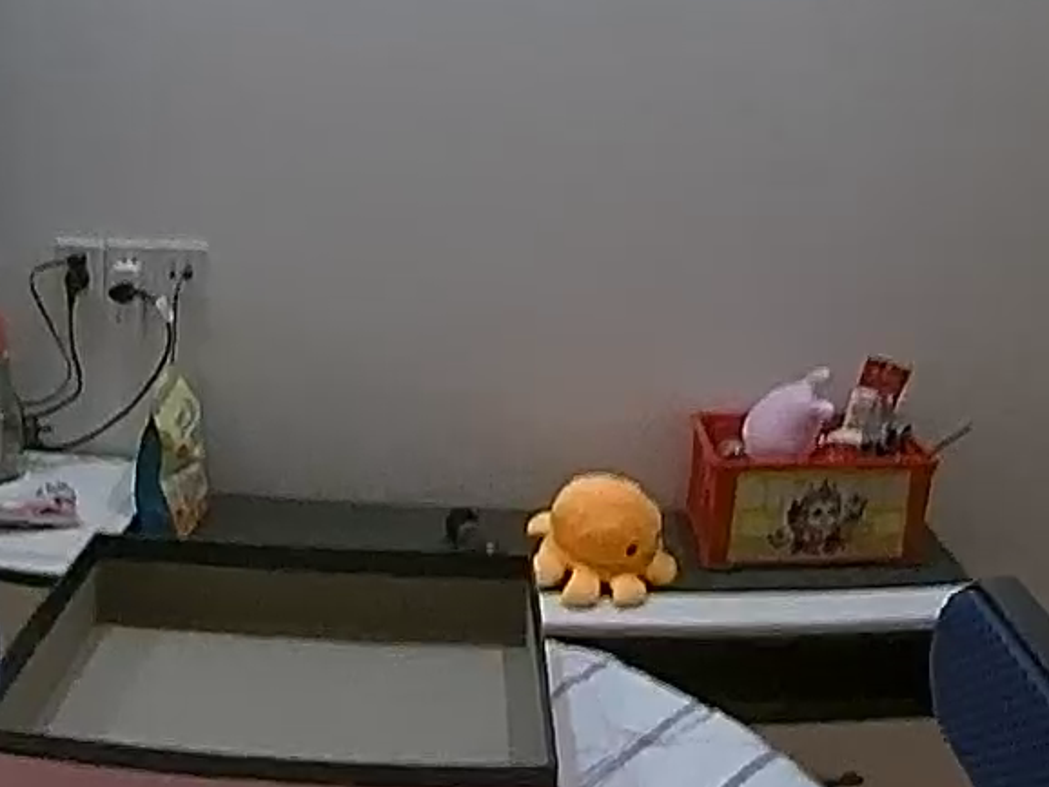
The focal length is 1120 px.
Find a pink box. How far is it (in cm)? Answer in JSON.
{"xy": [231, 700], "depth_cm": 59.1}
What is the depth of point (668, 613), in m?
1.346
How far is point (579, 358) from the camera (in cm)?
166.5
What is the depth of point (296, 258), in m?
1.660
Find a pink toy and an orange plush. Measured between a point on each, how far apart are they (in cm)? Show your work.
Pink toy: pixel (797, 414), depth ~ 149.3 cm
Orange plush: pixel (594, 535), depth ~ 139.4 cm
Difference across the image ~ 32.7 cm
Depth difference = 149.3 - 139.4 = 9.9 cm
Straight-line distance = sqrt(difference across the image**2 + depth difference**2) = sqrt(32.7**2 + 9.9**2) = 34.2 cm
